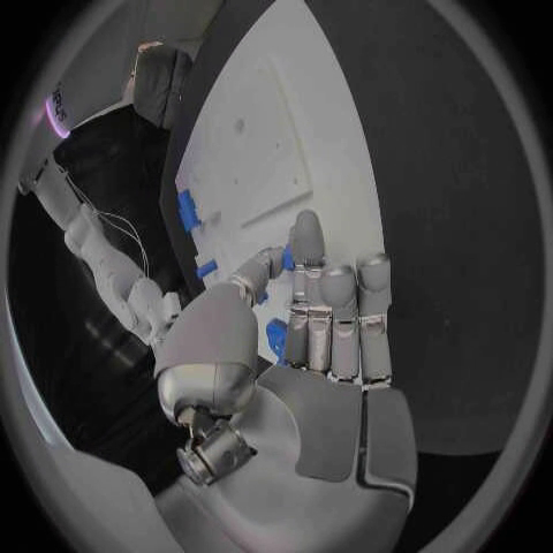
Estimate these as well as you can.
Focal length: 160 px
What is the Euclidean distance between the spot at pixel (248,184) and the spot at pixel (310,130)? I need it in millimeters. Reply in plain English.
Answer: The real-world distance between the spot at pixel (248,184) and the spot at pixel (310,130) is approximately 82 millimeters.
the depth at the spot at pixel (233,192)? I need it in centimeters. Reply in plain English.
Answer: The estimated depth of the spot at pixel (233,192) from the camera is 19 centimeters.
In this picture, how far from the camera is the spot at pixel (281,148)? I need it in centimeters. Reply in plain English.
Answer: The distance between the lens and the spot at pixel (281,148) is 12 centimeters.
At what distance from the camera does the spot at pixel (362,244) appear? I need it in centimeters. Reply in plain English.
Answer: The spot at pixel (362,244) has a depth from the camera of 12 centimeters.
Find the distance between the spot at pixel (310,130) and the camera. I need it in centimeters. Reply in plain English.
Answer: From the lens, the spot at pixel (310,130) is about 11 centimeters away.
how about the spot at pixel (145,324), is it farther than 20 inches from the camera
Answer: no
